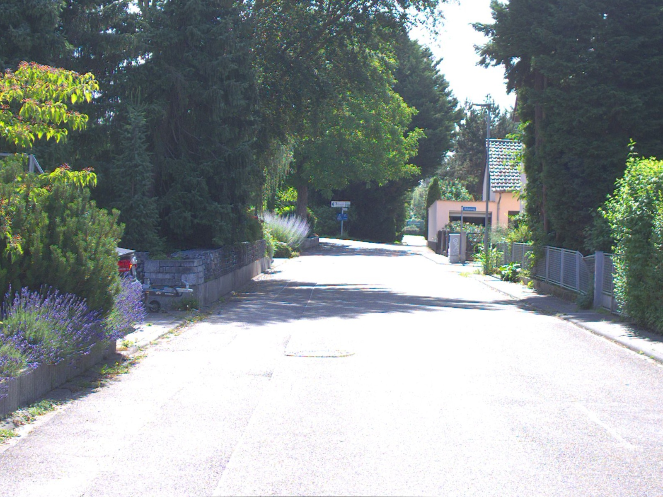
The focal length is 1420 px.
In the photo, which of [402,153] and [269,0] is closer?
[269,0]

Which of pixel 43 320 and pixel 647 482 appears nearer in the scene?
pixel 647 482

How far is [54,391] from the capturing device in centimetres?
1154

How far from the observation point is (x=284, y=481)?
26.5 feet

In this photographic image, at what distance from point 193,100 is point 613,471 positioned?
20.4 meters

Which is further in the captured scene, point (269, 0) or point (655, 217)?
point (269, 0)

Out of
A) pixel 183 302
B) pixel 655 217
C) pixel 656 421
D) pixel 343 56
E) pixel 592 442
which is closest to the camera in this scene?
pixel 592 442

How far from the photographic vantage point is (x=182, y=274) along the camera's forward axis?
23141 millimetres

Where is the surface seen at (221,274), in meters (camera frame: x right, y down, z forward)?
(-1.91, 0.45, 24.74)

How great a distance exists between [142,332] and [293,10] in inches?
658

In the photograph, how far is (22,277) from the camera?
40.2 feet

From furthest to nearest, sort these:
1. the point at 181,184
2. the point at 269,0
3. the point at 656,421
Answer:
1. the point at 269,0
2. the point at 181,184
3. the point at 656,421

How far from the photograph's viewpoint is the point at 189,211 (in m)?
27.1

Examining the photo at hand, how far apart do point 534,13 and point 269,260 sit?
10650mm

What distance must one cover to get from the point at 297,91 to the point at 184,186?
6.64 meters

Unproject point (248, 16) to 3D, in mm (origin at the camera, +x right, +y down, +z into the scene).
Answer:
(-1674, -4648, 28612)

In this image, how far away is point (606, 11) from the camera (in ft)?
100

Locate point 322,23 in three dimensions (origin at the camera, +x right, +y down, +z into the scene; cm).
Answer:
(-21, -505, 3212)

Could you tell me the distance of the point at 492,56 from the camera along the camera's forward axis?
34.1 metres

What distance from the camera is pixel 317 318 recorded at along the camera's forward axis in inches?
818

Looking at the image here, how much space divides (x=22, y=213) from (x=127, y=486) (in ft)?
16.7

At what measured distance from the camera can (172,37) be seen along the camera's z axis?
1093 inches

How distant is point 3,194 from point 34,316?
4.76ft
